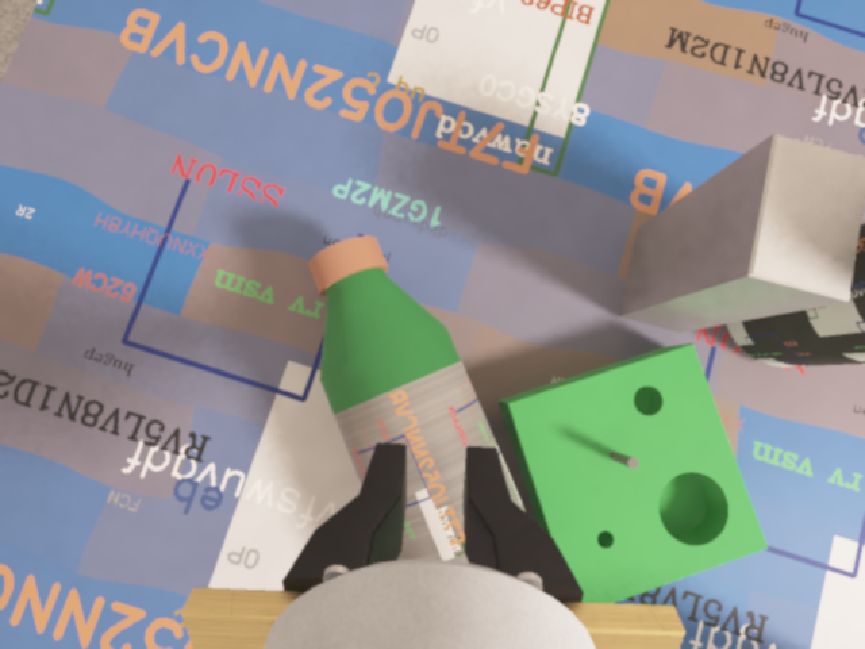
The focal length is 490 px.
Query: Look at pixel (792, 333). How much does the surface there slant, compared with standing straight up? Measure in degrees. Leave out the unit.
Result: 0
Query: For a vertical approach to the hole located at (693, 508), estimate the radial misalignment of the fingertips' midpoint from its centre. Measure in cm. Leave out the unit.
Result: 11.1
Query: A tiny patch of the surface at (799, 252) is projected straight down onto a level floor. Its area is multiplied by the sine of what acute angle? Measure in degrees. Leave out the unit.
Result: 90
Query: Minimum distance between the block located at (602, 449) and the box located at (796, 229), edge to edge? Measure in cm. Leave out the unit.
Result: 0.8
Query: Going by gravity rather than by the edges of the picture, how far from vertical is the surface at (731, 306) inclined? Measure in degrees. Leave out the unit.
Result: 0
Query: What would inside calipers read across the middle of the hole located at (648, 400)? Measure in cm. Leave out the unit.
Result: 1.2
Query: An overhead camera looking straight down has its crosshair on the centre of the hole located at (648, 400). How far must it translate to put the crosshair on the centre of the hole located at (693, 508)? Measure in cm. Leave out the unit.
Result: 4.7
